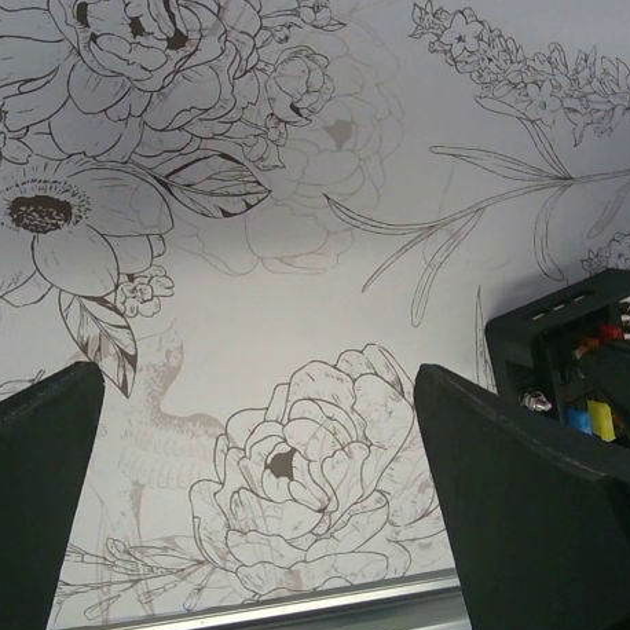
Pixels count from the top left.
left or right of the jaws: the yellow fuse
Answer: right
Is the yellow fuse still farther away than 3 inches along the line the tool tip is pointing? Answer yes or no.
Answer: no
